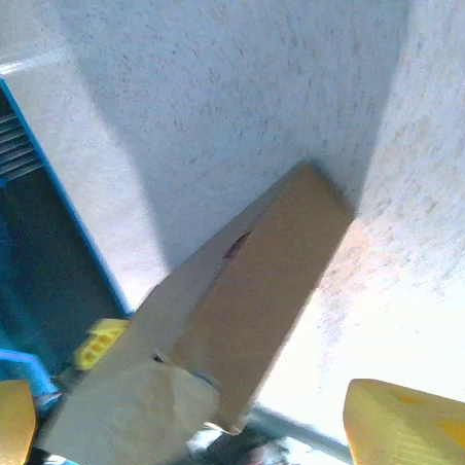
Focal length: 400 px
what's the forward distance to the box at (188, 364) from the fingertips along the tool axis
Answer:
That'd be 6.8cm.
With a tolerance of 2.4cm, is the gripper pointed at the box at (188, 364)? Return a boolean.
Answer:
false
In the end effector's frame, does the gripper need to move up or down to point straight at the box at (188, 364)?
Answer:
Move down.
